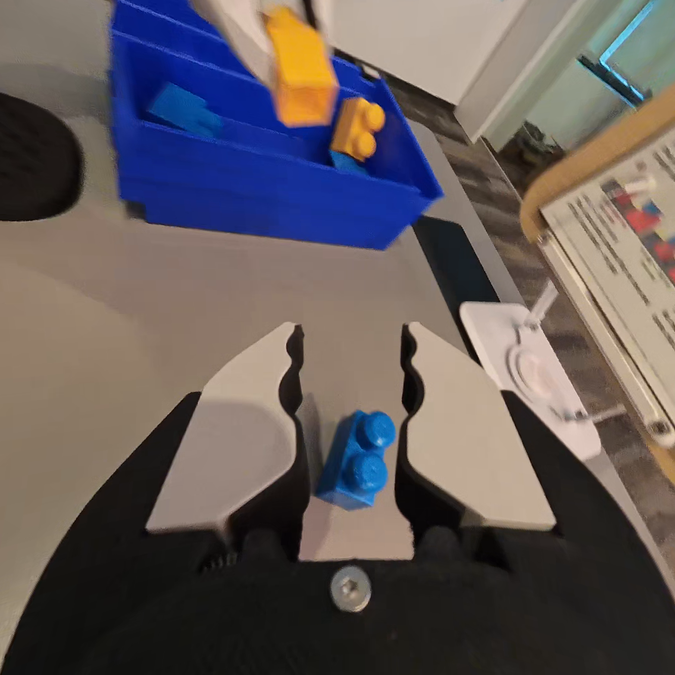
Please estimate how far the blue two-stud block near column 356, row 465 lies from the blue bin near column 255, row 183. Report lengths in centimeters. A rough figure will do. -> It comes to 24cm.
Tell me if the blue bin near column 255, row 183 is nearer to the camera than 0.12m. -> No
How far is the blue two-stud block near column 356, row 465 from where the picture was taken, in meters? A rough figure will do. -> Its depth is about 0.23m.
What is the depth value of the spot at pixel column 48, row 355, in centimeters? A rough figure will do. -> It's roughly 24cm from the lens.
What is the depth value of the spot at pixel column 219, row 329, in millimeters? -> That's 300mm.
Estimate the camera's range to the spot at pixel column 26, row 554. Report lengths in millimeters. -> Close to 190mm.
